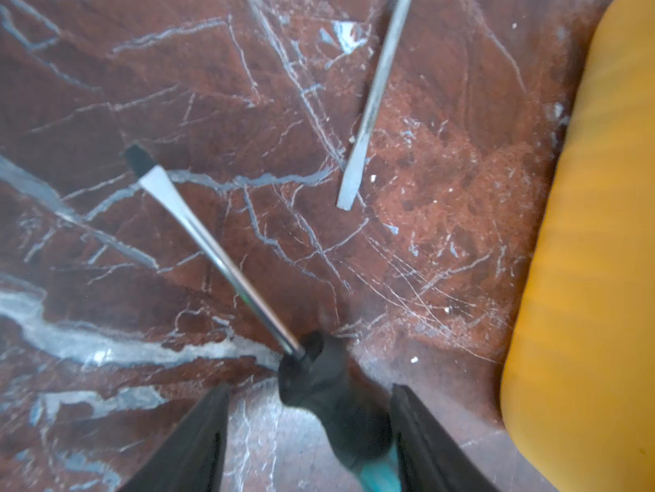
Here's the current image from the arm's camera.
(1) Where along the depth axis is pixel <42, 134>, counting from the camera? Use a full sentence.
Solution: Judging by eye, pixel <42, 134> is 7.0 cm from the camera.
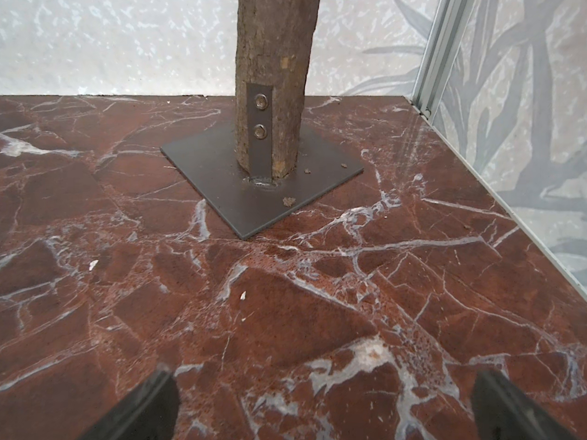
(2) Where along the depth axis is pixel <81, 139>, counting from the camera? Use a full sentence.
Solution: Judging by eye, pixel <81, 139> is 32.0 cm from the camera.
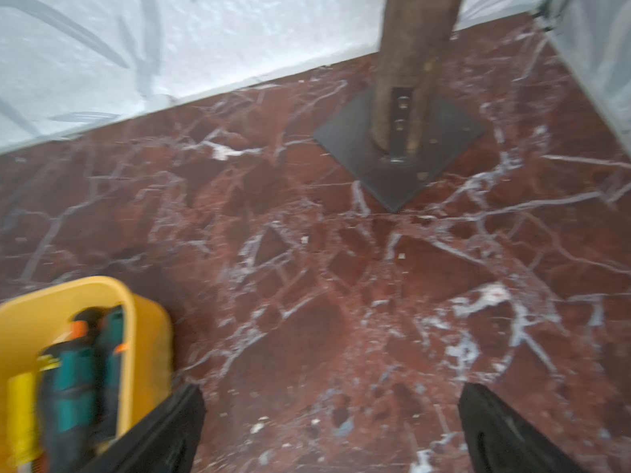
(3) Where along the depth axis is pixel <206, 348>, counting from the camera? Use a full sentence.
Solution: Judging by eye, pixel <206, 348> is 27.3 cm from the camera.
